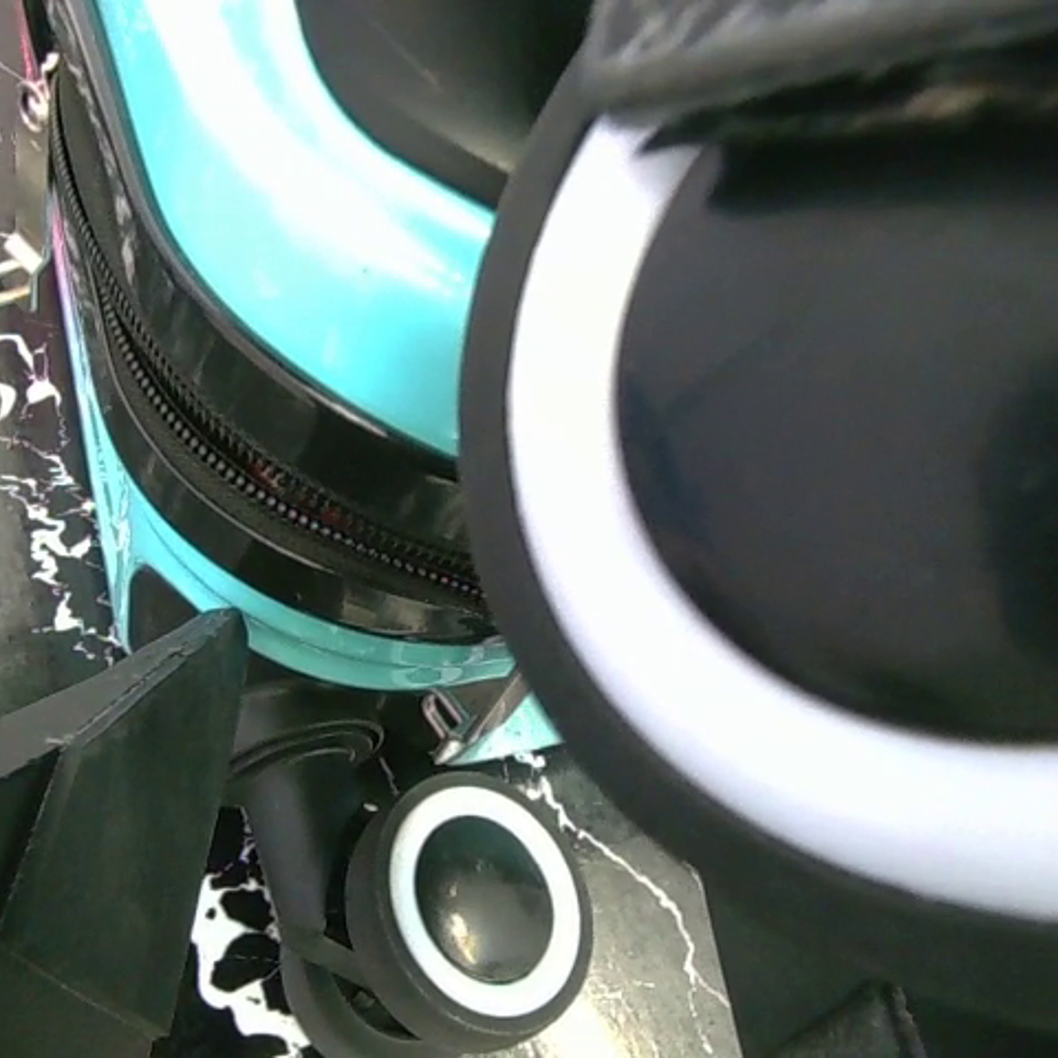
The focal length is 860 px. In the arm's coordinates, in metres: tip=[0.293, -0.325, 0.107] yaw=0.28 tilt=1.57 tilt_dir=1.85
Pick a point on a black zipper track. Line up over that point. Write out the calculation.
Black zipper track: at (236, 461)
Where the gripper would land: (425, 685)
Offset right in the picture ≈ -0.044 m
Offset up in the picture ≈ 0.004 m
Picture right, in the arm's axes = (cos(yaw), sin(yaw)) = (cos(0.28), sin(0.28)) = (0.961, 0.276)
Picture up, in the arm's axes = (-sin(yaw), cos(yaw)) = (-0.276, 0.961)
Move = offset right * picture right + offset up * picture up = -0.044 * (0.961, 0.276) + 0.004 * (-0.276, 0.961) = (-0.043, -0.008) m
Goal = tip + move = (0.293, -0.325) + (-0.043, -0.008) = (0.250, -0.333) m
Length of the move = sqrt((-0.043)^2 + (-0.008)^2) = 0.044 m
Lined up to begin with (within 0.02 m)? 0.044 >= 0.02, so no
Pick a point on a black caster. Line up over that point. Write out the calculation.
Black caster: at (433, 915)
Where the gripper would land: (425, 685)
Offset right in the picture ≈ 0.013 m
Offset up in the picture ≈ -0.032 m
Picture right, in the arm's axes = (cos(yaw), sin(yaw)) = (cos(0.28), sin(0.28)) = (0.961, 0.276)
Picture up, in the arm's axes = (-sin(yaw), cos(yaw)) = (-0.276, 0.961)
Move = offset right * picture right + offset up * picture up = 0.013 * (0.961, 0.276) + (-0.032) * (-0.276, 0.961) = (0.021, -0.027) m
Goal = tip + move = (0.293, -0.325) + (0.021, -0.027) = (0.314, -0.352) m
Length of the move = sqrt(0.021^2 + (-0.027)^2) = 0.034 m
Lined up to begin with (within 0.02 m)? 0.034 >= 0.02, so no
